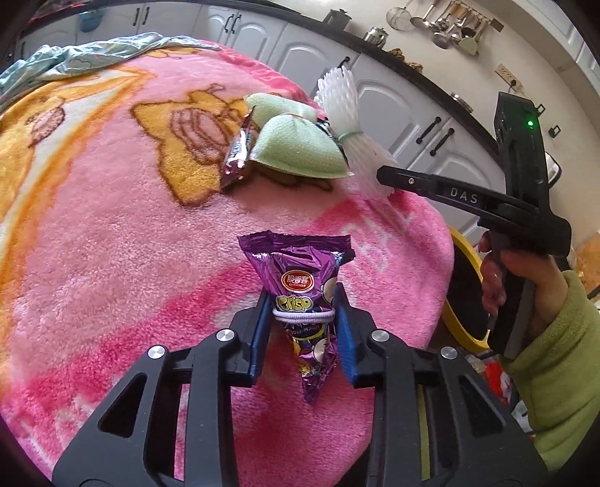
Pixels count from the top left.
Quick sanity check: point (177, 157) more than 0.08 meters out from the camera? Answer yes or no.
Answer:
yes
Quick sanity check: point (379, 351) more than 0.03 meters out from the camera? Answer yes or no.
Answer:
yes
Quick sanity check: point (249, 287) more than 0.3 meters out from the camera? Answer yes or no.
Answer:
no
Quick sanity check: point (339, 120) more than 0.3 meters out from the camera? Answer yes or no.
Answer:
no
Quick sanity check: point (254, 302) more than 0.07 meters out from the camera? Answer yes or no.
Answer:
yes
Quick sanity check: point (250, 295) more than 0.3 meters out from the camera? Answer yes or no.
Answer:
no
